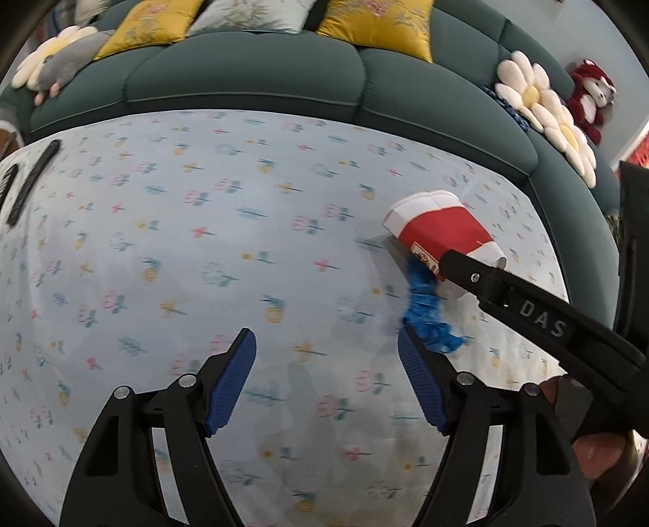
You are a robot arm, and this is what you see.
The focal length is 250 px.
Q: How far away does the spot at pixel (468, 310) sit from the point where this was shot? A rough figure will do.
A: Roughly 0.19 metres
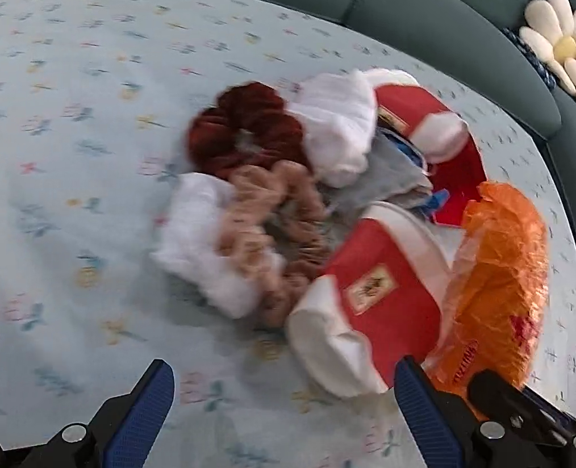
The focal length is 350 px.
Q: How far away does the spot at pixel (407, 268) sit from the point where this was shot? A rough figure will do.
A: Roughly 0.17 metres
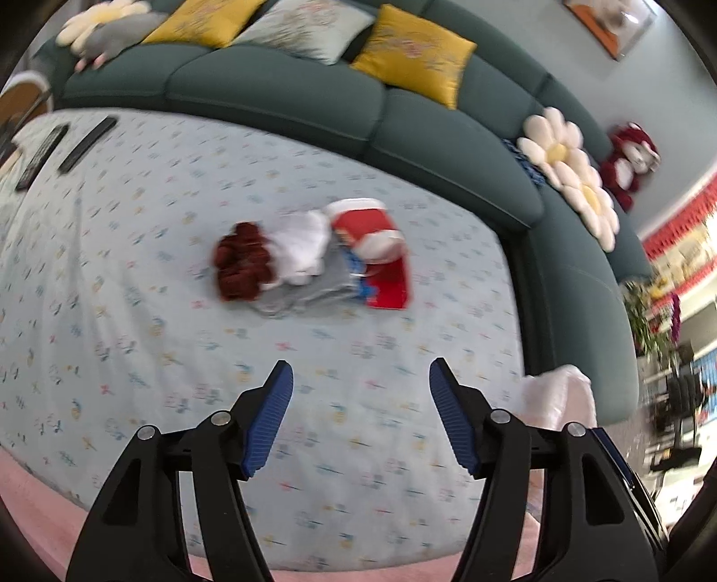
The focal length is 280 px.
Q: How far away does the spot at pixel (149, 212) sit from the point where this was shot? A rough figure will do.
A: Roughly 0.26 metres
